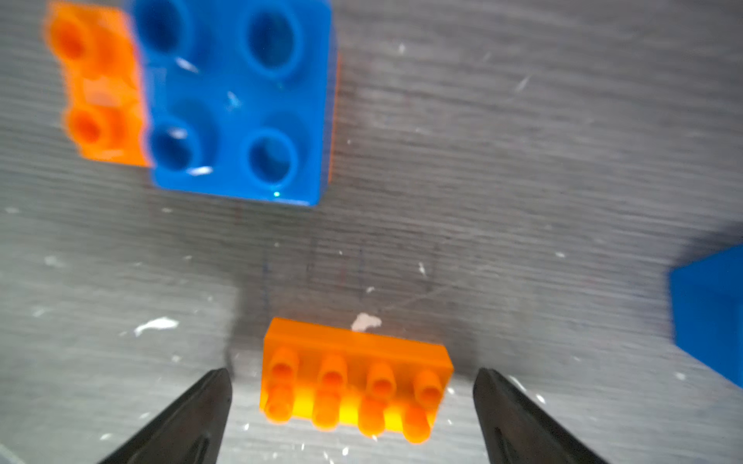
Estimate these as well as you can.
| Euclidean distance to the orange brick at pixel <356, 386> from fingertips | 1.1 centimetres |
